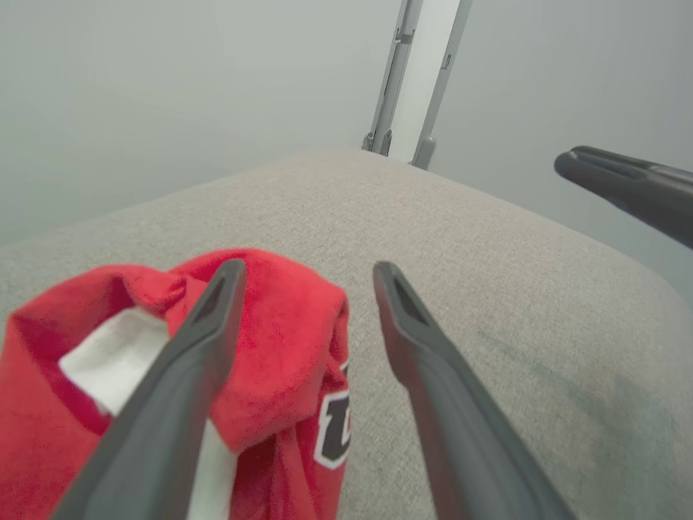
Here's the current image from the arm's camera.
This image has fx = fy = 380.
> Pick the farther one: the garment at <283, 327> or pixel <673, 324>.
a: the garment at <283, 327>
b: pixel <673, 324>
b: pixel <673, 324>
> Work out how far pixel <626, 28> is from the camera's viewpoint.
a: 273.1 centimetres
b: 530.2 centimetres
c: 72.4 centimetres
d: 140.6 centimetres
c: 72.4 centimetres
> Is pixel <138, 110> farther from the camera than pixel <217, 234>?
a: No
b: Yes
b: Yes
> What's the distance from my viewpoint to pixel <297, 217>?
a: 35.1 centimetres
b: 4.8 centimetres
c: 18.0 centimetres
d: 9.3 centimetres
a: 35.1 centimetres
